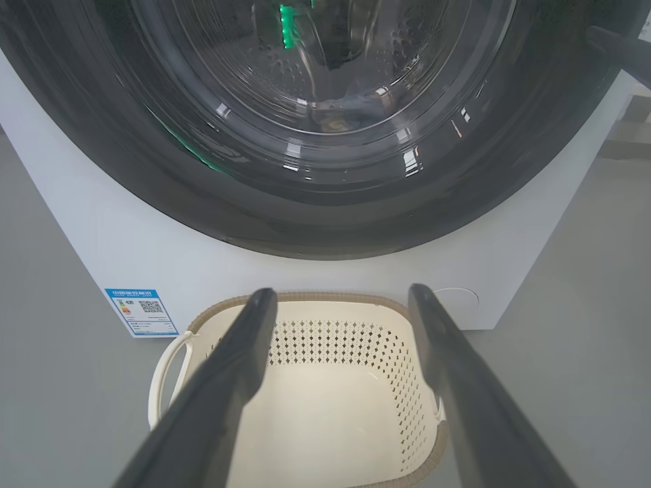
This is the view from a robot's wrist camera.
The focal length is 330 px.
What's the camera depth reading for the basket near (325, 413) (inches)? Approximately 17.7 inches.
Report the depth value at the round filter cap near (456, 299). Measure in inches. Approximately 18.1 inches.
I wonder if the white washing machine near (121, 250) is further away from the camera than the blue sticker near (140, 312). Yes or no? No.
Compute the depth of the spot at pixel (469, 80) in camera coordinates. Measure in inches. Approximately 10.9 inches.
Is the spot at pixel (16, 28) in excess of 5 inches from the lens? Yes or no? Yes.
